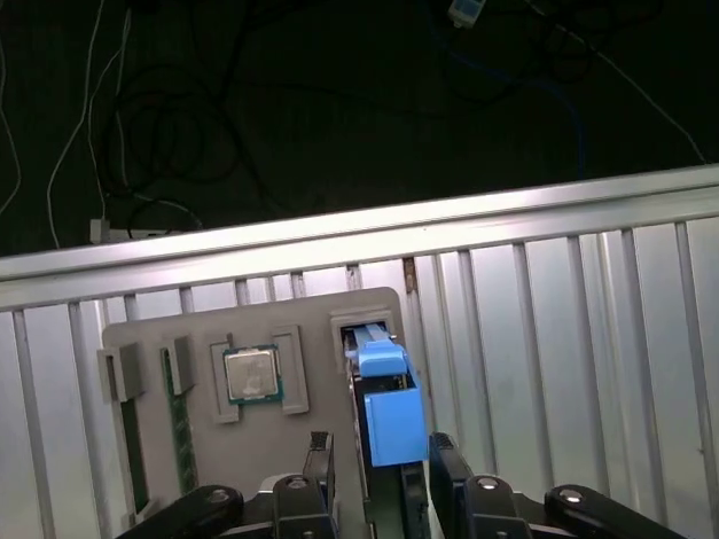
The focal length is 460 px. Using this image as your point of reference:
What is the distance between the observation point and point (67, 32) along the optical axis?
115.2 cm

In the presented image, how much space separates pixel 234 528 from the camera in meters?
0.096

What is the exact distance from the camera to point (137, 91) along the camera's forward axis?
1.149 metres

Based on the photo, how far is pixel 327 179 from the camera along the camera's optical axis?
115.0 centimetres

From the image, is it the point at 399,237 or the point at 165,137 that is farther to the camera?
the point at 165,137

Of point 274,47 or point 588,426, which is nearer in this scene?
point 588,426

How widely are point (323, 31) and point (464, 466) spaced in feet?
4.013

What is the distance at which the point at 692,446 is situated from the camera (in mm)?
324

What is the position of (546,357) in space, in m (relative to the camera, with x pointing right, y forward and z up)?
(0.134, 0.324, -0.063)

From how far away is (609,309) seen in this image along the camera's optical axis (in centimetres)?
32.6

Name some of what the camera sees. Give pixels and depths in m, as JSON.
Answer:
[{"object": "disk", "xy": [392, 414], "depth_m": 0.162}]

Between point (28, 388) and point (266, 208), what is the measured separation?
86.6cm

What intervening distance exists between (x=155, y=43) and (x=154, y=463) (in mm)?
1162

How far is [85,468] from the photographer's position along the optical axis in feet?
1.035

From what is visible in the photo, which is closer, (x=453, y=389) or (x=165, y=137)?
(x=453, y=389)

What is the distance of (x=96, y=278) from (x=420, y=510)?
271mm

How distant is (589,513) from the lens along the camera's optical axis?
0.098 m

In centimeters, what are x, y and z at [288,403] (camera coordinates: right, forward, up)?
(-4.8, 30.3, -9.0)
